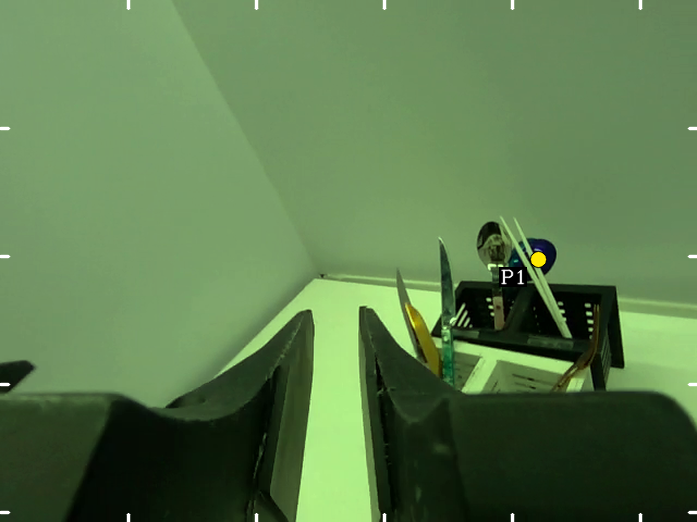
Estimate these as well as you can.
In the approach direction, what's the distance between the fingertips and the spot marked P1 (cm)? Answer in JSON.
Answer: {"value_cm": 24.5}
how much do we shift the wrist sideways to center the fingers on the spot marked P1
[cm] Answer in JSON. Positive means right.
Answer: {"right_cm": 22.7}
